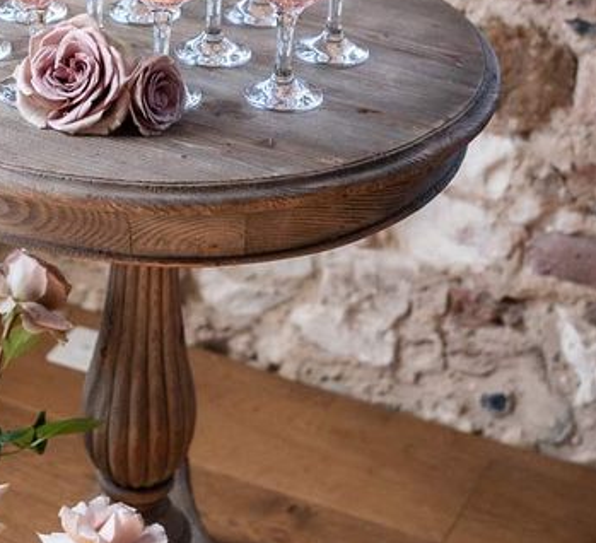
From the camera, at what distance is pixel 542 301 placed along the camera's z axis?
266 cm

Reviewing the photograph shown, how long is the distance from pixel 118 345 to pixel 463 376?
905 millimetres

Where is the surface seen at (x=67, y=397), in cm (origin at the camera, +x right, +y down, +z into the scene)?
(-37, 20, 272)

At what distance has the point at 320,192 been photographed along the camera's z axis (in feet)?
5.28

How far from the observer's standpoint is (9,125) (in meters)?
1.67

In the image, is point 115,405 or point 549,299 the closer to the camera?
point 115,405

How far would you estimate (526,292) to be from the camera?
8.74 ft

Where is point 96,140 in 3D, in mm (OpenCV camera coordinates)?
(-195, -127, 1654)

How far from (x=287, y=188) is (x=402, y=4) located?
0.51m

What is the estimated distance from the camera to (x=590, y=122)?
99.9 inches

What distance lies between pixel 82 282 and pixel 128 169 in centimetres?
139

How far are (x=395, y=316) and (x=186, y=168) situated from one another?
1.18 m

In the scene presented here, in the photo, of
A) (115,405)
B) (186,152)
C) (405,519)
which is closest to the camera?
(186,152)

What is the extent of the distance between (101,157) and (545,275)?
3.84 ft

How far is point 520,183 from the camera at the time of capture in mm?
2603

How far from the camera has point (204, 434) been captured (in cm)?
269

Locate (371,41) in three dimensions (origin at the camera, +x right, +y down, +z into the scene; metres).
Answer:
(0.08, -0.25, 1.92)

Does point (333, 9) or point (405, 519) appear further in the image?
point (405, 519)

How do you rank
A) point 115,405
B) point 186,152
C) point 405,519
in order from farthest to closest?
point 405,519 → point 115,405 → point 186,152

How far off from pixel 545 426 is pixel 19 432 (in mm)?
1176

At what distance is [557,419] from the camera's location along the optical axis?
2.71 meters

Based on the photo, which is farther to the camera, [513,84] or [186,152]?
[513,84]

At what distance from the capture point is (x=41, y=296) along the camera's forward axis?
5.86 ft
